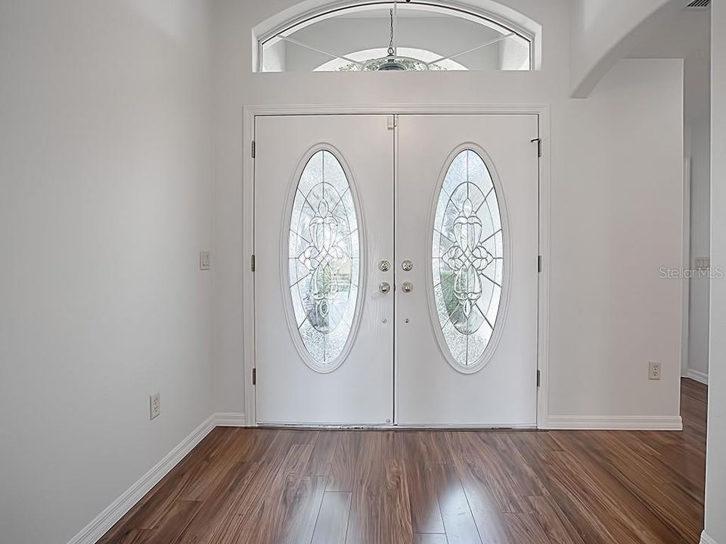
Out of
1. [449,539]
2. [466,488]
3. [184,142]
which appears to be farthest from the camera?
[184,142]

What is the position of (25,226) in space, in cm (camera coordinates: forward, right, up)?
(164, -103, 14)

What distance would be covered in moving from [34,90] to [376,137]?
2.03m

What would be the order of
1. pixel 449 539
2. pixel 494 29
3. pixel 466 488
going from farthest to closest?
1. pixel 494 29
2. pixel 466 488
3. pixel 449 539

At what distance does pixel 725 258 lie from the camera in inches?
71.9

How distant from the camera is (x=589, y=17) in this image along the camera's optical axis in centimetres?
303

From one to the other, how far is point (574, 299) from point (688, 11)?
5.34 feet

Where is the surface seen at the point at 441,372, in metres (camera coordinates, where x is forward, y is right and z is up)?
(3.37, 0.49, -0.63)

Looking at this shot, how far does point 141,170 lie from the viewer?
242cm

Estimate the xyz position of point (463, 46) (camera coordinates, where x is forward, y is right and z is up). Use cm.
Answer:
(347, 65, 145)

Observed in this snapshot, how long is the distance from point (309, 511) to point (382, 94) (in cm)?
243

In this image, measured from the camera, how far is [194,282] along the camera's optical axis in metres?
3.07

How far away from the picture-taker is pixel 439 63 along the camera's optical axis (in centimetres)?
346

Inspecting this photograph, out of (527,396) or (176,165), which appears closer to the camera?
(176,165)

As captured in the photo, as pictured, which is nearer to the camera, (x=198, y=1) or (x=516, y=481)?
(x=516, y=481)

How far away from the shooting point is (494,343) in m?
3.36

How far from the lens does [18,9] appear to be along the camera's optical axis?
1.62 meters

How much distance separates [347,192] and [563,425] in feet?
6.50

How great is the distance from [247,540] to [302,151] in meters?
2.23

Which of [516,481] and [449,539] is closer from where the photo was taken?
[449,539]

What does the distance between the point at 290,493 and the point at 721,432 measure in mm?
1727

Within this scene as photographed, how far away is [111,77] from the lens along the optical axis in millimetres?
2174

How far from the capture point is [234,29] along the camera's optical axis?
3.41m
